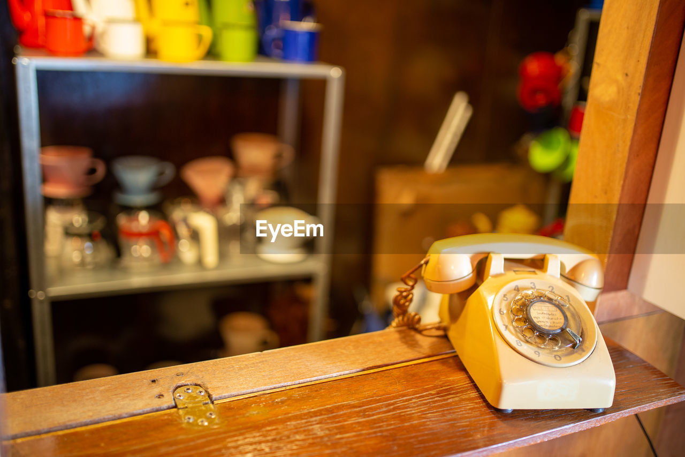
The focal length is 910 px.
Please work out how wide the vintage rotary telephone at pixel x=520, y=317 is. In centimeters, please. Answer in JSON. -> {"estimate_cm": 19.6}
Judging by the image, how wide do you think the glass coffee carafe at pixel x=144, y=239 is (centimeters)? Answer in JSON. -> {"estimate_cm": 12.0}
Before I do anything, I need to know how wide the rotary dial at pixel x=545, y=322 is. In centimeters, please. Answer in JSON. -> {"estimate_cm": 9.3}
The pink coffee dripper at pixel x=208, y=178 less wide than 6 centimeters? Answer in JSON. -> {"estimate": false}
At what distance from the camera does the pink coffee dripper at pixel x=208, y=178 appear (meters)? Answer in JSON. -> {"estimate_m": 1.738}
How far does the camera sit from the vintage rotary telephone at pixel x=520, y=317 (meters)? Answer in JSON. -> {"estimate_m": 1.060}
